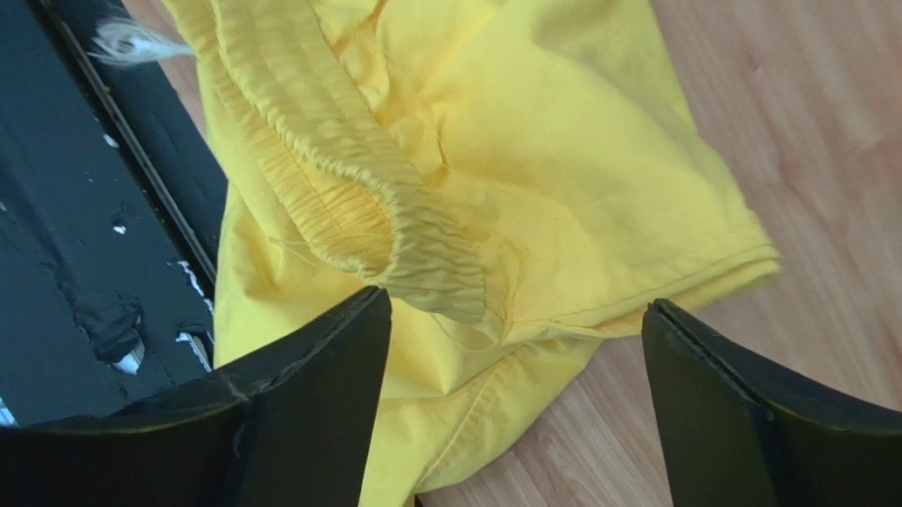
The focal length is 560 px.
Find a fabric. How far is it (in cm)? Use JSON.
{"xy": [473, 167], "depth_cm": 23.5}
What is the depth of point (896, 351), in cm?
29.2
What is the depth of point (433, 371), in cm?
26.4
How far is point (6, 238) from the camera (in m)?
0.279
